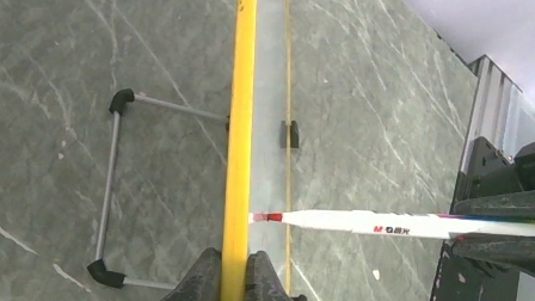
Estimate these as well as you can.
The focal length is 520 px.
| left/right shift for the shiny plastic marker | Right 5 cm. |
| distance camera to the shiny plastic marker | 21 cm. |
